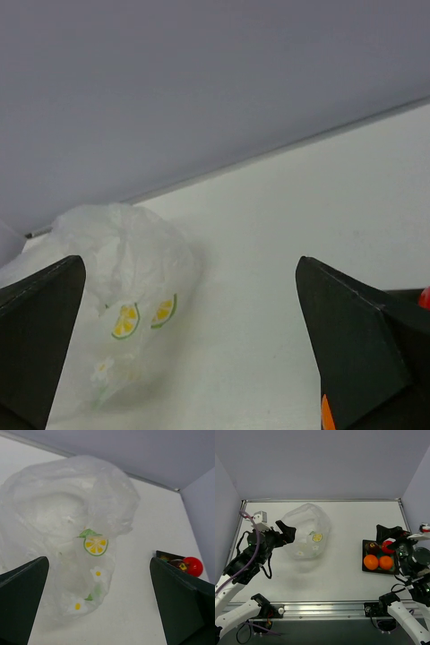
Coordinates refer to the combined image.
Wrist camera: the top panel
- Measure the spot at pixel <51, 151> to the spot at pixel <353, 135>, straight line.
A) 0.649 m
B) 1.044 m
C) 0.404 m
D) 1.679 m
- A) 0.649 m
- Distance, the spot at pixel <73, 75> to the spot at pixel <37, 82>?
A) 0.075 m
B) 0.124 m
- A) 0.075 m
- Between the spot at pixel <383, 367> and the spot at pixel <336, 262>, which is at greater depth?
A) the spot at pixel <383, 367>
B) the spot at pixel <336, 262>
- B) the spot at pixel <336, 262>
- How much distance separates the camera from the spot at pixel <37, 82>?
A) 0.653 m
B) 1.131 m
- A) 0.653 m
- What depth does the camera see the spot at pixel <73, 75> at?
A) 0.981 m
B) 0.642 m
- B) 0.642 m
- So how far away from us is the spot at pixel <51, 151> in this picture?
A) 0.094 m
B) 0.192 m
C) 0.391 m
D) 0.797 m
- D) 0.797 m
